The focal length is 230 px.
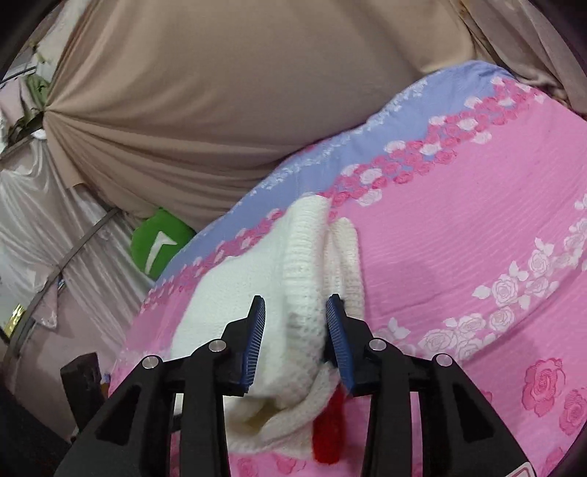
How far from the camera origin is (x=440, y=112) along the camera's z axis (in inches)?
10.81

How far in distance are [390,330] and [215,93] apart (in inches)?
26.10

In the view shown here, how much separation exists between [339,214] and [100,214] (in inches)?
48.43

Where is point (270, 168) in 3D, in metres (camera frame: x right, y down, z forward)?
(-0.070, -0.271, 0.748)

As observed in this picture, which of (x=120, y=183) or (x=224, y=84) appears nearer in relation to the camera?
(x=224, y=84)

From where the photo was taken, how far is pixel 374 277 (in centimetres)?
20.6

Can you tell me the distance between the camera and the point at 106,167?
2.364 ft

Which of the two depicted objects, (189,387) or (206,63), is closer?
(189,387)

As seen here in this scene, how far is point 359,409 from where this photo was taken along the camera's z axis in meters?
0.129

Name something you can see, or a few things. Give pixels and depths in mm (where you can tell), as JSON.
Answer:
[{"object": "garment", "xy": [301, 279]}, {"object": "red strip", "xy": [328, 437], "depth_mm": 123}]

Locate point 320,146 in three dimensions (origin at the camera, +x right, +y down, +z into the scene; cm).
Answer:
(7.8, -26.6, 55.5)

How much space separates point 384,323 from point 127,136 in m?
0.939

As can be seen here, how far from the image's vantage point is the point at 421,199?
222 mm

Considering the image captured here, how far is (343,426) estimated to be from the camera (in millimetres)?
124

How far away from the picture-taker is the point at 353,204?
0.306m

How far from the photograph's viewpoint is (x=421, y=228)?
20.0 cm

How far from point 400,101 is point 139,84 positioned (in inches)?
28.69
